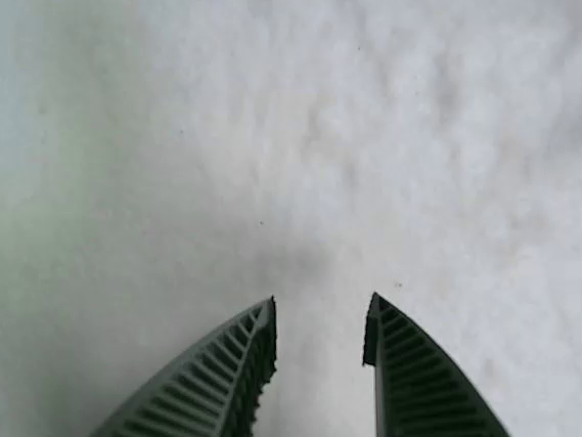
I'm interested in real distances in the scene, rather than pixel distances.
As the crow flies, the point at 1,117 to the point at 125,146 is 0.052 m.
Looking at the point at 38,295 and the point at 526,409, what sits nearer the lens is the point at 526,409.
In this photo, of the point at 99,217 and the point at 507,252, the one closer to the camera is the point at 507,252.
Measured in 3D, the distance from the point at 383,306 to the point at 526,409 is 0.063 m.
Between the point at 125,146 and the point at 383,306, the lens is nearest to the point at 383,306.
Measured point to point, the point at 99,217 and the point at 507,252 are 0.138 m apart.
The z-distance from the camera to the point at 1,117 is 0.176 m.
